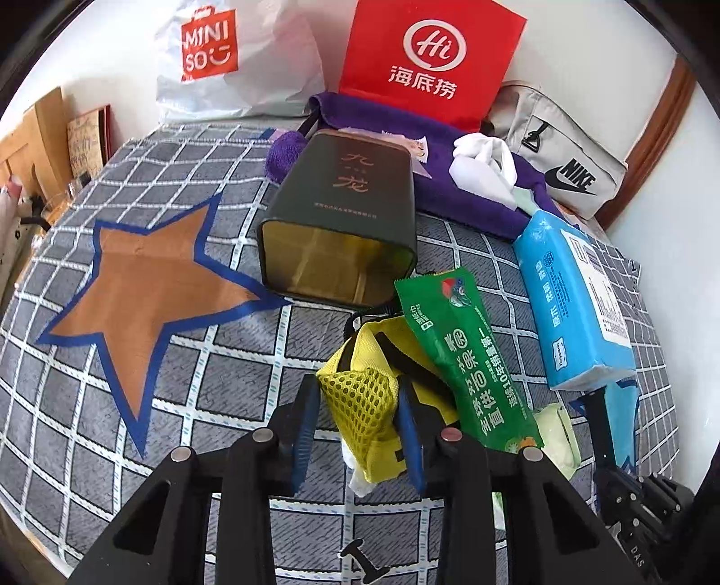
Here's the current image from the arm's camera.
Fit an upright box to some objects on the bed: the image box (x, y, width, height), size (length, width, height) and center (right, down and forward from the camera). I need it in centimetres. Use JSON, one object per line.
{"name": "dark green tin box", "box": [257, 130, 160, 177], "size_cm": [11.0, 7.7, 6.1], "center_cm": [-1.2, -5.4, 17.7]}

